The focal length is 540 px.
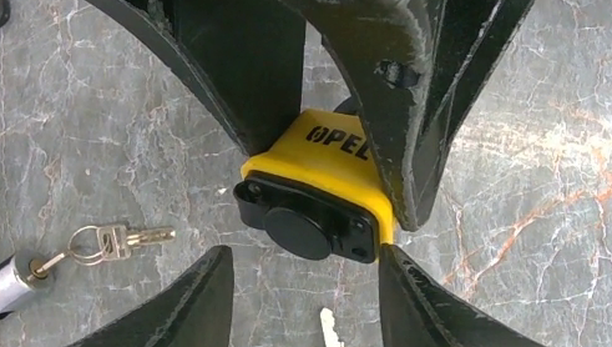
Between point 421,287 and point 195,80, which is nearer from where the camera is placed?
point 421,287

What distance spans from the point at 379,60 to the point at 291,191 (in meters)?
0.07

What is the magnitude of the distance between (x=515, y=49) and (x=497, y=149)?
4.9cm

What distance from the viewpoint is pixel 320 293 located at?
0.26 meters

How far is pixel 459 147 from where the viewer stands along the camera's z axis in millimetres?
259

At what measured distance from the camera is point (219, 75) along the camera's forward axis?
14.3 centimetres

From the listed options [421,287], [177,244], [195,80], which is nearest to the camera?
[421,287]

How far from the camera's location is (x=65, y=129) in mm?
292

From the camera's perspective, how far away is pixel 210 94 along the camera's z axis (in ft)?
0.47

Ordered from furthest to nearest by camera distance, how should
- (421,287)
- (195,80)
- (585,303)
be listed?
(585,303)
(195,80)
(421,287)

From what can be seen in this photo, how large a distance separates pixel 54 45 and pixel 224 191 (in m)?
0.13

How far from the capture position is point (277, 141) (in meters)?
0.17

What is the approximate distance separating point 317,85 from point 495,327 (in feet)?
0.65

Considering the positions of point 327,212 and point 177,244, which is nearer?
point 327,212

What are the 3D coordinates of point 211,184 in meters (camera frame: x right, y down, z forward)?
(-0.048, 0.006, 0.277)

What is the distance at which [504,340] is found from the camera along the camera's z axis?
0.08 metres

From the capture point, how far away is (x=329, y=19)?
3.25 inches

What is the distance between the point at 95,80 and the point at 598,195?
260mm

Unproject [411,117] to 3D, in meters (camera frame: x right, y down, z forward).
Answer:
(0.022, -0.011, 0.111)

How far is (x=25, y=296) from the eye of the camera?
0.880 feet

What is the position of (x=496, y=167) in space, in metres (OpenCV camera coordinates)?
(0.091, -0.003, 0.256)

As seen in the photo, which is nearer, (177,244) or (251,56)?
(251,56)

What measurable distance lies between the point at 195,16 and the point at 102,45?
18.3 cm
